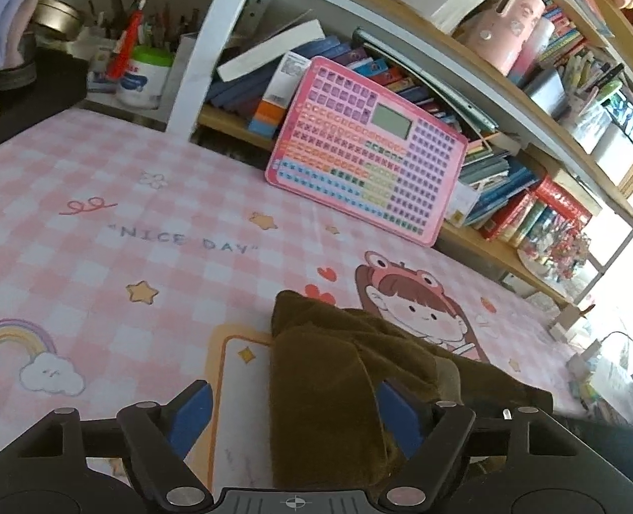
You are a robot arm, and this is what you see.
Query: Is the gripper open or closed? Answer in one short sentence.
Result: The gripper is open.
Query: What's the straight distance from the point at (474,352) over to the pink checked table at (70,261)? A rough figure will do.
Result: About 463 mm, straight-line.
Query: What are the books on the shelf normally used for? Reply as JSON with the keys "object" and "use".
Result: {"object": "books", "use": "reading"}
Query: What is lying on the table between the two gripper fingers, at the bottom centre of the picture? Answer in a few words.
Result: A crumpled olive-brown cloth item
